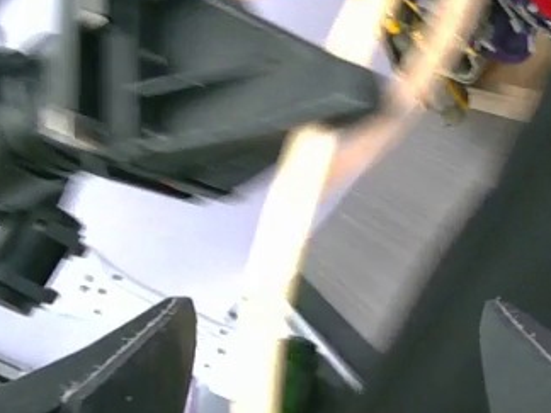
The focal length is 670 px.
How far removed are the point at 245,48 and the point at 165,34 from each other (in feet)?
0.117

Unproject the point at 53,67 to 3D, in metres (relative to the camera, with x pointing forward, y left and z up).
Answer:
(0.229, 0.072, 0.046)

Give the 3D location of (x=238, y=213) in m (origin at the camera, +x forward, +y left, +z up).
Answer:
(0.949, 0.049, -0.010)

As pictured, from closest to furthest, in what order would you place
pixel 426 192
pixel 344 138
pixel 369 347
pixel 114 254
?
pixel 344 138 < pixel 369 347 < pixel 426 192 < pixel 114 254

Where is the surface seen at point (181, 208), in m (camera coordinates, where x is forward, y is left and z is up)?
(0.915, 0.125, -0.003)

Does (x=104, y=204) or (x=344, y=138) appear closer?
(x=344, y=138)

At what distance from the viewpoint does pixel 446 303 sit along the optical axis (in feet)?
0.837

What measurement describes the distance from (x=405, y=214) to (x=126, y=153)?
25.86 inches

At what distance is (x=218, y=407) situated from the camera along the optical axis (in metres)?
0.898

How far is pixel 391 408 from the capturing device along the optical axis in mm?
254

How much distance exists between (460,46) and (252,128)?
469 millimetres

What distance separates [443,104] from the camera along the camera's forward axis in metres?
0.708

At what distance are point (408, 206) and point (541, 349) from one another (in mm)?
756

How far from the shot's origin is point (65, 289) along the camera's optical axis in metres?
0.578

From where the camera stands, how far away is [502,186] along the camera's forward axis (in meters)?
0.262

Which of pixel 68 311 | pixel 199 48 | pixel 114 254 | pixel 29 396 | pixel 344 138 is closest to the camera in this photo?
pixel 29 396

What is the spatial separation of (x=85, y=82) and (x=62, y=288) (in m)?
0.384

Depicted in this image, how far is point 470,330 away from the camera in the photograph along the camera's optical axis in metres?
0.252

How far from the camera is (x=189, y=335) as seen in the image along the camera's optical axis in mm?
142

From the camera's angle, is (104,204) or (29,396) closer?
(29,396)

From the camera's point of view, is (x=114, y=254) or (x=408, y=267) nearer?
(x=408, y=267)

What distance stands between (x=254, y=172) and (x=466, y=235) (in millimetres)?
92

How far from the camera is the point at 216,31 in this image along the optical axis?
224 millimetres
